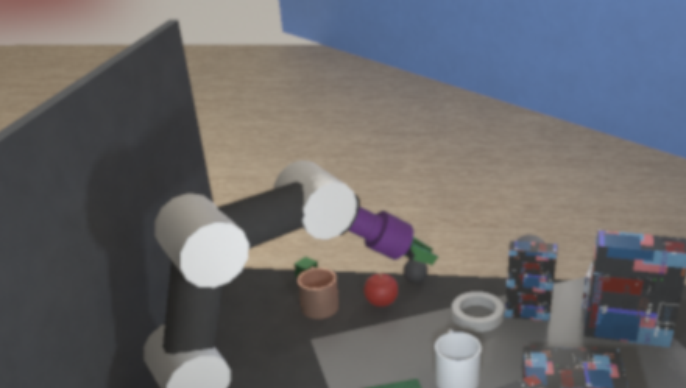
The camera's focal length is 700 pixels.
### Tell me which of point (x=180, y=248) and the mug @ (x=457, y=371) is more distant from the lens. Return JSON.
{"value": "mug @ (x=457, y=371)"}

### Please report the distance between the lens and point (x=541, y=387). Measure in cm. Return JSON.
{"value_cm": 99.5}

### I'm trying to tell which is farther from the camera, point (x=166, y=362) or point (x=577, y=310). Return JSON.
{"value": "point (x=577, y=310)"}

### please estimate depth for point (x=437, y=345)
Measure in cm. Return JSON.
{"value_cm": 124.2}

### I'd like to know the distance between point (x=180, y=248) and the mug @ (x=457, y=371). Measure in cm. Return JSON.
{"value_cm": 52.9}

### What's the distance from my viewpoint to point (x=318, y=204) (cm)? Return JSON.
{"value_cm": 117.7}

